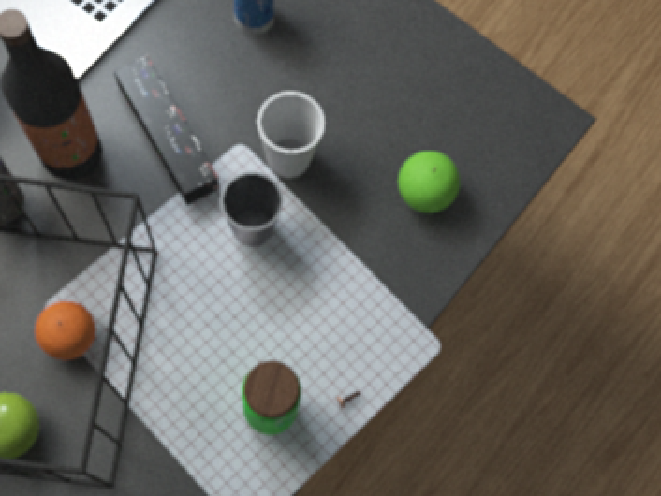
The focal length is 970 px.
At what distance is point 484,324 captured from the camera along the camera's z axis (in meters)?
1.881

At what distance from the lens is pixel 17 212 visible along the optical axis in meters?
1.142

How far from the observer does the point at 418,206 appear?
3.785 feet

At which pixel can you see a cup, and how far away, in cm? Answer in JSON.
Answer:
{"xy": [291, 130], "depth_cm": 118.6}

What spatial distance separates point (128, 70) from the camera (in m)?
1.178

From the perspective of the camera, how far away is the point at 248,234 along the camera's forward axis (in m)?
1.096

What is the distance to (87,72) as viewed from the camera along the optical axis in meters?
1.211

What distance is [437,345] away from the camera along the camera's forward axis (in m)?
1.142

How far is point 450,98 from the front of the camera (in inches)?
48.92
